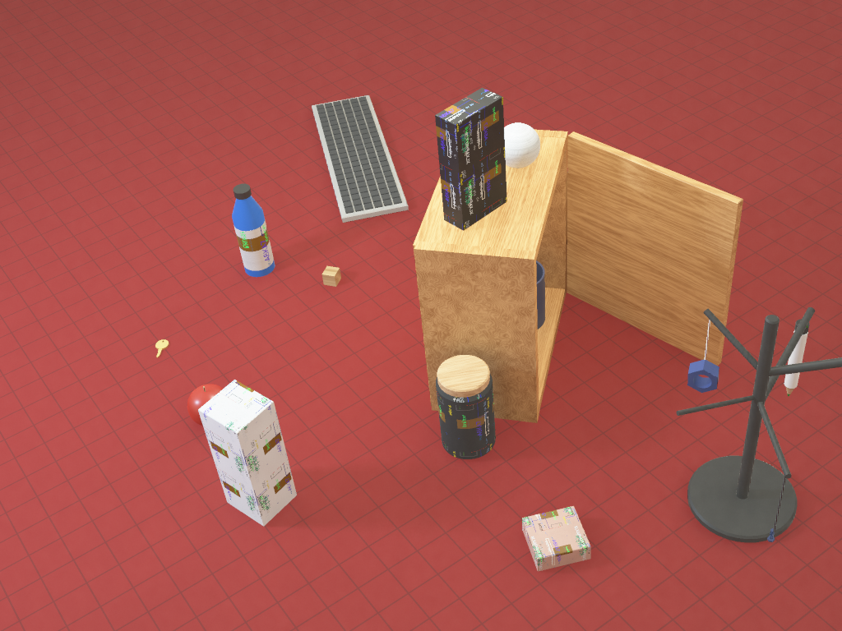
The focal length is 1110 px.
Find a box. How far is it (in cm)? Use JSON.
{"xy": [248, 451], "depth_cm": 150.6}
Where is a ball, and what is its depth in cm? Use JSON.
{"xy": [520, 145], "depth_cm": 160.9}
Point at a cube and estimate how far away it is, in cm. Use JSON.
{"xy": [331, 276], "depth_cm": 198.1}
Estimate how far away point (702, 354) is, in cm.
176.9
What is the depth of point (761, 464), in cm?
159.5
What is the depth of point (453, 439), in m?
1.639
